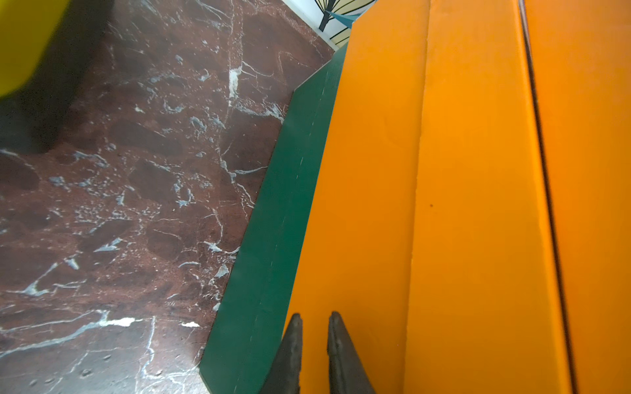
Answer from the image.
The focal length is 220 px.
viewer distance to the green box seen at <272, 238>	7.8in
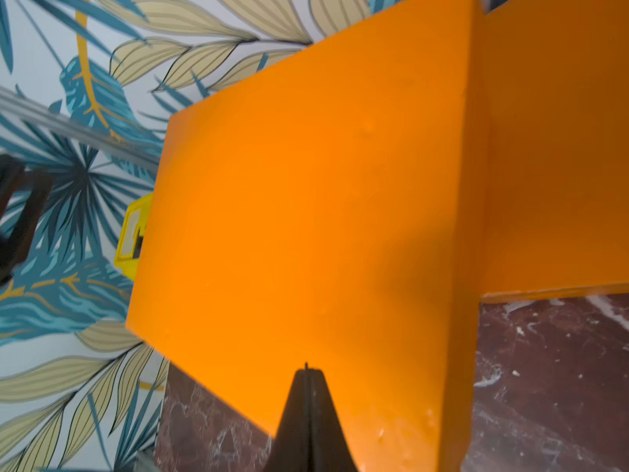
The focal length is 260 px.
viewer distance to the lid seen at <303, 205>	7.2in
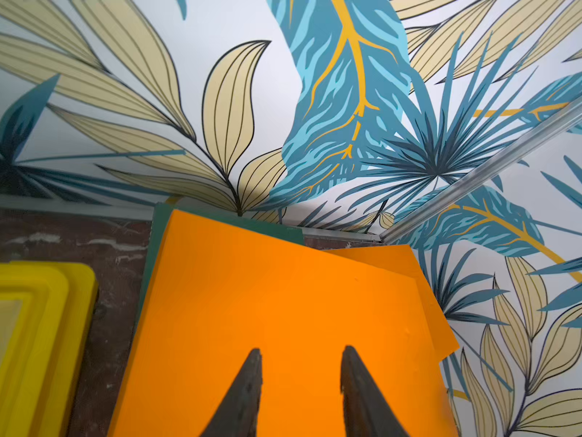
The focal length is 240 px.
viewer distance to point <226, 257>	9.4in
